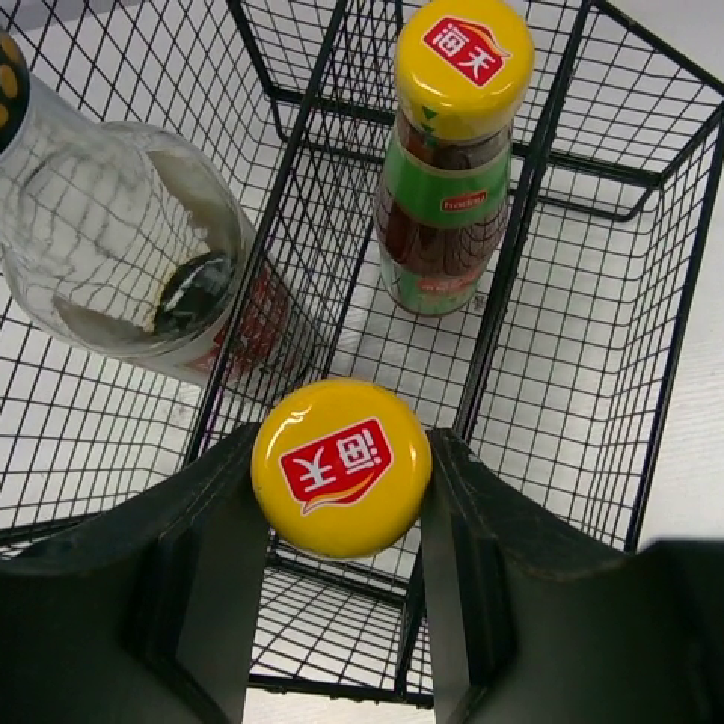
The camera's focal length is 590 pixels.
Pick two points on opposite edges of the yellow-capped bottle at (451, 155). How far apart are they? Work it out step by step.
True size ≈ 3.5 cm
Edges: (388, 148), (508, 163)
Size in pixels = √((508 - 388)² + (163 - 148)²) = 121 px
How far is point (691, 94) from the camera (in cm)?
35.9
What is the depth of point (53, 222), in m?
0.121
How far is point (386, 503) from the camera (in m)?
0.102
